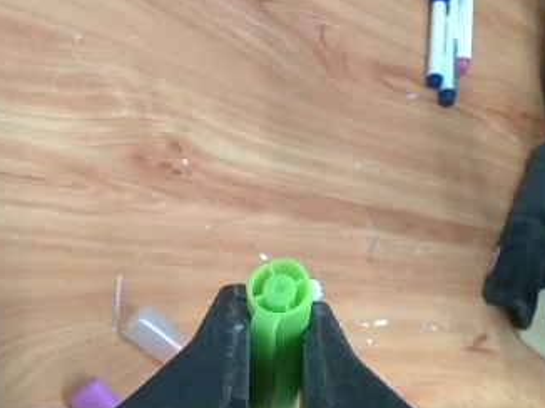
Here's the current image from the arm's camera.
What's the straight distance from the green pen cap at pixel (280, 313) over to the spot at (254, 216) in inches? Answer in JSON.
=> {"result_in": 6.5}
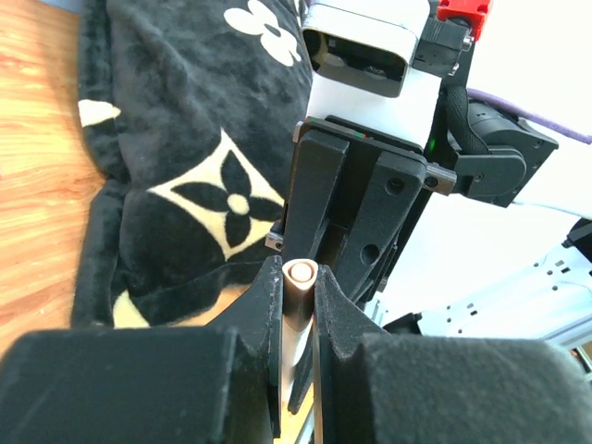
What's the straight distance from the spot at (73, 267) over to the pale pink plastic cap at pixel (301, 273) in inches? Answer in JSON.
=> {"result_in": 11.6}
